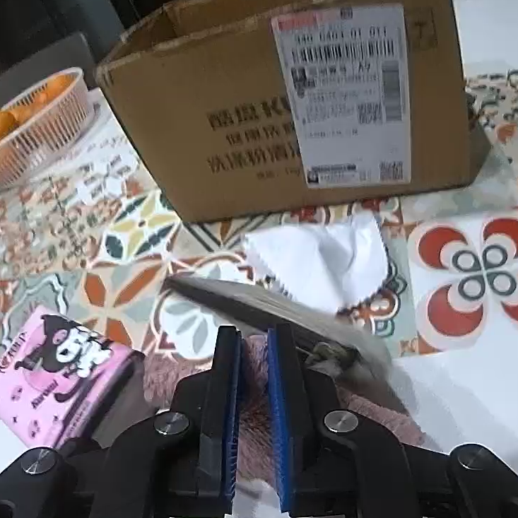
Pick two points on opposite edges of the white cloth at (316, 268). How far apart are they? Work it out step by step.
True span ~ 8.9 cm
Edges: (256, 277), (387, 258)
Span in the image = sqrt((387 - 256)**2 + (277 - 258)**2) = 132 px
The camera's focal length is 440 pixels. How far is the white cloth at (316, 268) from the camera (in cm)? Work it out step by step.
Depth = focal length * true span / span in the image = 440 * 8.9 / 132 = 29.7 cm
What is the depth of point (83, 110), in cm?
64.9
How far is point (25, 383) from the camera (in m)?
0.138
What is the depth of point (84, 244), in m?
0.410
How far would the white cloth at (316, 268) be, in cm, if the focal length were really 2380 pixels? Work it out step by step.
Depth = focal length * true span / span in the image = 2380 * 8.9 / 132 = 160.5 cm
